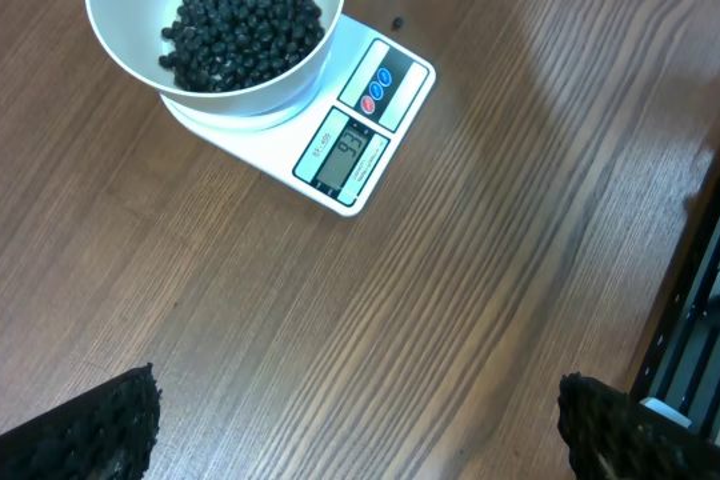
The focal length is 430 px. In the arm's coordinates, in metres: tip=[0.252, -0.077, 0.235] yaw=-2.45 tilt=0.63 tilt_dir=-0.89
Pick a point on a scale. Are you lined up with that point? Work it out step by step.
Scale: at (322, 142)
Where the gripper would land if lowered straight down: (365, 338)
Offset right in the picture ≈ -0.036 m
Offset up in the picture ≈ 0.153 m
Picture right, in the arm's axes = (cos(yaw), sin(yaw)) = (cos(-2.45), sin(-2.45)) = (-0.770, -0.638)
Picture up, in the arm's axes = (-sin(yaw), cos(yaw)) = (0.638, -0.770)
Move = offset right × picture right + offset up × picture up = -0.036 × (-0.770, -0.638) + 0.153 × (0.638, -0.770) = (0.125, -0.095) m
Goal = tip + move = (0.252, -0.077) + (0.125, -0.095) = (0.377, -0.172) m
Distance to move = √(0.125² + (-0.095)²) = 0.157 m
Lined up (within 0.02 m)? 0.157 ≥ 0.02, so no
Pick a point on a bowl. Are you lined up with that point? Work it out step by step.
Bowl: at (130, 20)
Where the gripper would land if lowered straight down: (365, 338)
Offset right in the picture ≈ -0.169 m
Offset up in the picture ≈ 0.221 m
Picture right, in the arm's axes = (cos(yaw), sin(yaw)) = (cos(-2.45), sin(-2.45)) = (-0.770, -0.638)
Picture up, in the arm's axes = (-sin(yaw), cos(yaw)) = (0.638, -0.770)
Move = offset right × picture right + offset up × picture up = -0.169 × (-0.770, -0.638) + 0.221 × (0.638, -0.770) = (0.271, -0.062) m
Goal = tip + move = (0.252, -0.077) + (0.271, -0.062) = (0.523, -0.139) m
Distance to move = √(0.271² + (-0.062)²) = 0.278 m
Lined up (within 0.02 m)? 0.278 ≥ 0.02, so no
